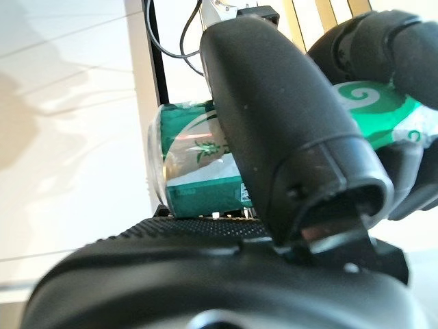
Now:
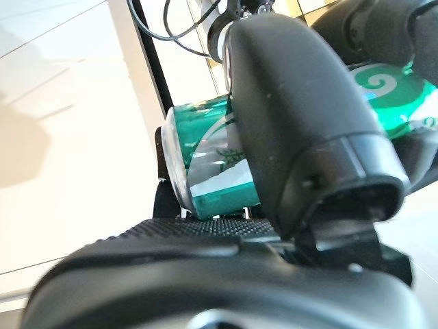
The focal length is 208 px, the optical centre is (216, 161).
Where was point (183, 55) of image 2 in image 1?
[190, 71]
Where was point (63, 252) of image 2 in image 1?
[44, 246]
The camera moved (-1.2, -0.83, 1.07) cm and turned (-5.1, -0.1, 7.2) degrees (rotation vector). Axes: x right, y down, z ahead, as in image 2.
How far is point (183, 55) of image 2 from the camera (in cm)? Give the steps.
Same point in image 1: (190, 71)
Lens distortion: small
Without the rotation = (190, 71) rotated by (5.1, 0.1, -7.2) degrees = (176, 52)
Shift in x = 176 - 183 = -7 px, too small to triangulate
Depth ~ 32.7 cm
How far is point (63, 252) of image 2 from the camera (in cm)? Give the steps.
Same point in image 1: (44, 246)
Lens distortion: small
Without the rotation = (44, 246) rotated by (5.1, 0.1, -7.2) degrees = (61, 245)
Shift in y = 245 - 252 = -7 px, too small to triangulate
Depth ~ 36.6 cm
